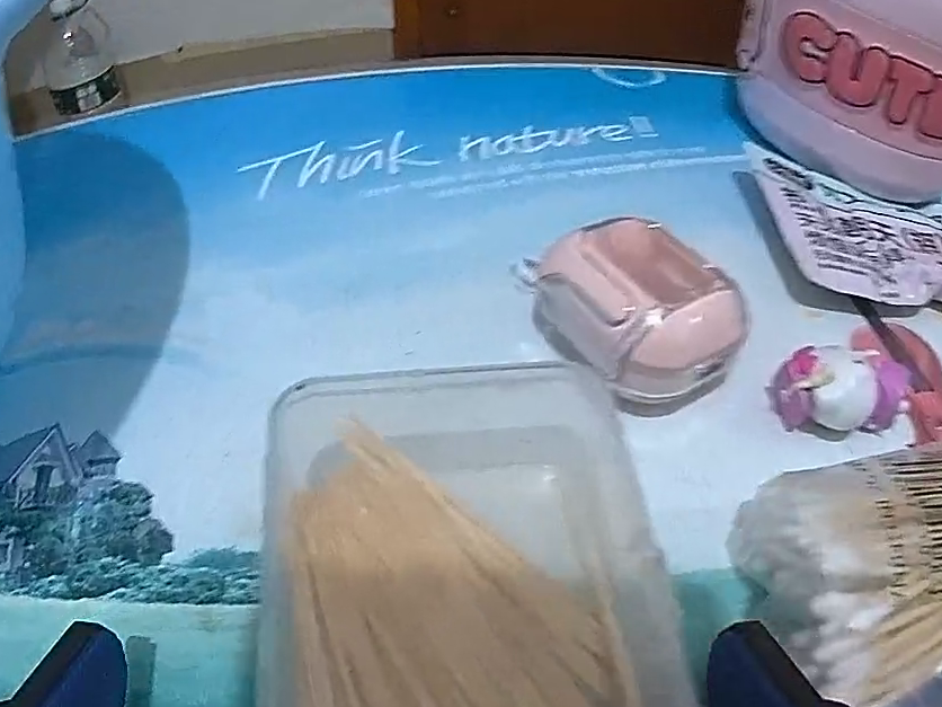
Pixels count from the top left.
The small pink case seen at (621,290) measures 4.7 centimetres across.
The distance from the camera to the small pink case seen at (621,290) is 14.1 centimetres.
